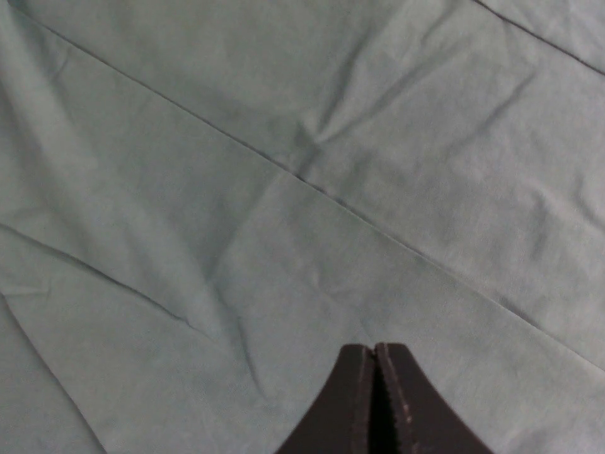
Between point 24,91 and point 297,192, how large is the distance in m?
0.17

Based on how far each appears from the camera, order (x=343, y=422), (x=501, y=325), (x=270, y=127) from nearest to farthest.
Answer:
(x=343, y=422) < (x=501, y=325) < (x=270, y=127)

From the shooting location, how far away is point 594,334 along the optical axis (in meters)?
0.29

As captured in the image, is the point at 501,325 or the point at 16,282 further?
the point at 16,282

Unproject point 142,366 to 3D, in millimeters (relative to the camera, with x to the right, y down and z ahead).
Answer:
(-86, 76, 320)

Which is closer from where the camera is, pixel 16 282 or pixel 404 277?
pixel 404 277

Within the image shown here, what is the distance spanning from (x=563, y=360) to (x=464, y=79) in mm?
167

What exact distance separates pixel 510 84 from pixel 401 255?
0.12 meters

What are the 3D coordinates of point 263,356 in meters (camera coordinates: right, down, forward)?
(-0.021, 0.070, 0.313)

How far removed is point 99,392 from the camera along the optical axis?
320mm

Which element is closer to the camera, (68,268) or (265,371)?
(265,371)

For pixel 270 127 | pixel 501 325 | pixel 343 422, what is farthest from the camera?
pixel 270 127

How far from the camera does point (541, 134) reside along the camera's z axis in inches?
12.48

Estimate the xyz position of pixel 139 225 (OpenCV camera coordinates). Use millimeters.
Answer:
(-91, -1, 334)

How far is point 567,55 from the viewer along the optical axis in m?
0.32

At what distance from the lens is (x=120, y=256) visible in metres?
0.33

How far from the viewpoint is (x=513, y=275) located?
305 mm

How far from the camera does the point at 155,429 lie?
1.027 ft

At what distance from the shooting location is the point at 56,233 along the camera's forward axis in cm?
33.9

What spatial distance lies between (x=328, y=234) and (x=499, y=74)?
136mm

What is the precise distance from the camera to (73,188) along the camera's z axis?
1.120 ft

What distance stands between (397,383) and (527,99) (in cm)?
27.3
